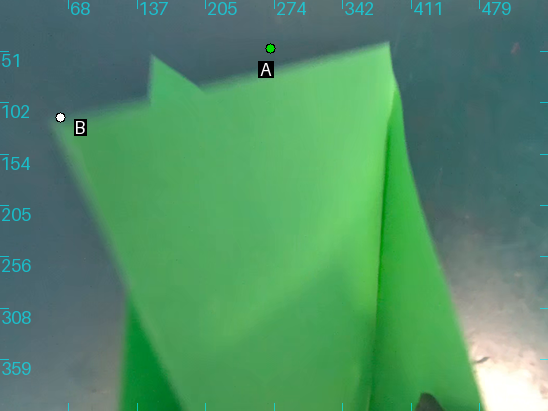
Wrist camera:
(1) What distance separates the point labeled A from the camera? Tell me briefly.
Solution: It's roughly 11.7cm from the lens.
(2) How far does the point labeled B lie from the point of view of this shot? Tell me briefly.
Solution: Depth: 13.5cm.
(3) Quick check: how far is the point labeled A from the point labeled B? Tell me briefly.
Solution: They're about 7.7cm apart.
